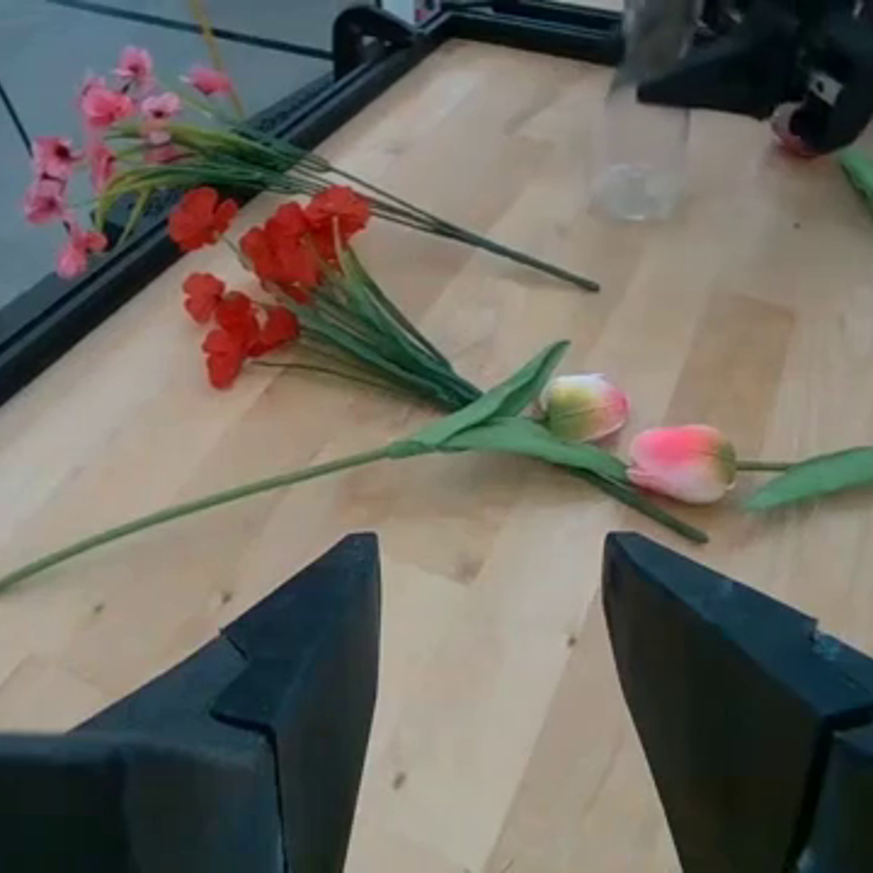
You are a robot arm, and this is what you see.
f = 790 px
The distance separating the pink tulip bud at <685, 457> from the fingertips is 0.247 meters.
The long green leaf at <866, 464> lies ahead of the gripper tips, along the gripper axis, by 0.234 meters.
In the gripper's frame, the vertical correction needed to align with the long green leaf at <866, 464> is 0.074 meters down.
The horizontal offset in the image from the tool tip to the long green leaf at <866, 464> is 0.192 meters right.
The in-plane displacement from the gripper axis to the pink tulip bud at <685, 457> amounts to 0.102 meters right and 0.064 meters down.
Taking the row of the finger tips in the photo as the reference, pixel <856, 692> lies below it.
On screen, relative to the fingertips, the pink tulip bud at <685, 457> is higher.
